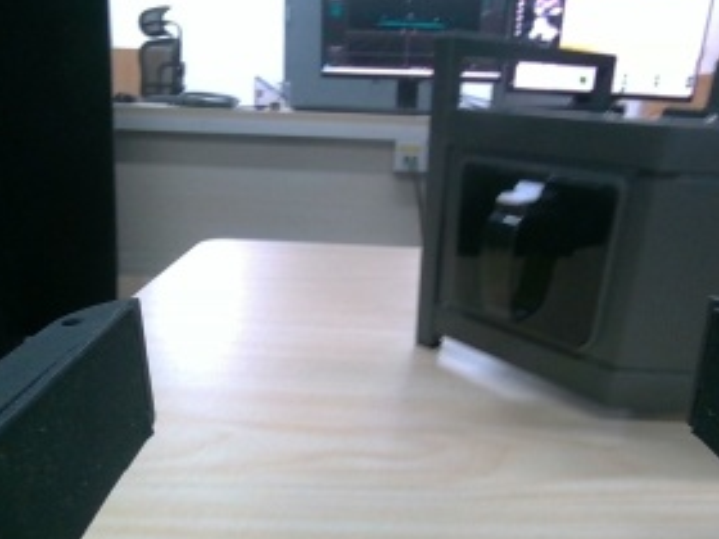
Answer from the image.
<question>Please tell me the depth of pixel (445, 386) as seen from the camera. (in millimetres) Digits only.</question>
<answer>334</answer>
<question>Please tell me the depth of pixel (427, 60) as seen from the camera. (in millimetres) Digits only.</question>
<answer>1855</answer>
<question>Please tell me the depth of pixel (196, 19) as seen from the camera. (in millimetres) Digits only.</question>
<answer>2806</answer>
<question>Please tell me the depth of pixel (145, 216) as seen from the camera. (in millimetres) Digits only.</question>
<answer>1642</answer>
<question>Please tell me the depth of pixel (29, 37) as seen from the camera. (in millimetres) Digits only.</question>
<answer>1232</answer>
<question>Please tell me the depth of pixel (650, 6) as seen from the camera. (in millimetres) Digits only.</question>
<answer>1728</answer>
